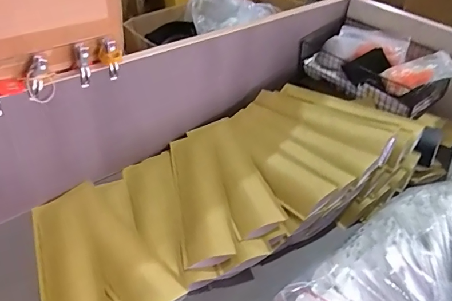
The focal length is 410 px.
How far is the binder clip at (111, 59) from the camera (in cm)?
60.8
